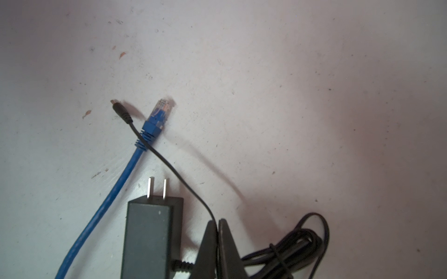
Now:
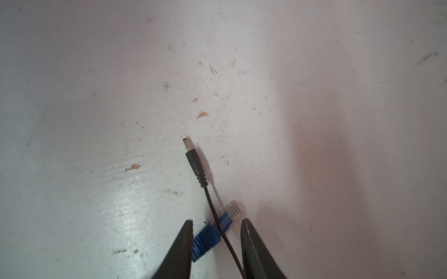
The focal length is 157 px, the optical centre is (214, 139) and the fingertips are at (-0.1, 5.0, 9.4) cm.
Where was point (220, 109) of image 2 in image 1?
[133, 44]
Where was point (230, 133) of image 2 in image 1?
[145, 56]
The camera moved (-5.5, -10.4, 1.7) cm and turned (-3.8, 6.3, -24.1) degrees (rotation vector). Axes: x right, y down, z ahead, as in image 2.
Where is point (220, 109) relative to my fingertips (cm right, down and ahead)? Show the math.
Same point in image 1: (133, 44)
Lens distortion: small
Corrected for the turn = (133, 44) rotated by (3.8, -6.3, 24.1) degrees = (160, -8)
Parallax in y = -8 - 109 = -117 px
Pixels from centre = -8 - 139 = -147 px
Depth = (focal length * move down - pixels from centre * move ahead) / parallax = (157 * (-10.4) - (-147) * 1.7) / (-117) = (-1632.8 - (-249.9)) / (-117) = -1382.9 / (-117) = 11.8 cm
Right of the camera: about 0.4 cm
Down from the camera: about -2.1 cm
From the fingertips = (right, down, depth) - fingertips = (0.4, -2.1, 11.8) - (-0.1, 5.0, 9.4) = (0.5, -7.1, 2.4) cm
Between the fingers? no
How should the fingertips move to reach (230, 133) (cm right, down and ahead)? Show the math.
Same point in image 1: (145, 56)
Lens distortion: small
Corrected for the turn = (145, 56) rotated by (3.8, -6.3, 24.1) degrees = (167, 11)
Parallax in y = 11 - 133 = -122 px
Pixels from centre = 11 - 139 = -128 px
Depth = (focal length * move down - pixels from centre * move ahead) / parallax = (157 * (-10.4) - (-128) * 1.7) / (-122) = (-1632.8 - (-217.6)) / (-122) = -1415.2 / (-122) = 11.6 cm
Right of the camera = (x - centre x) * depth / focal length = (230 - 214) * 11.6 / 157 = 1.2 cm
Down from the camera = (y - centre y) * depth / focal length = (133 - 139) * 11.6 / 157 = -0.4 cm
From the fingertips = (right, down, depth) - fingertips = (1.2, -0.4, 11.6) - (-0.1, 5.0, 9.4) = (1.3, -5.4, 2.2) cm
Between the fingers? no
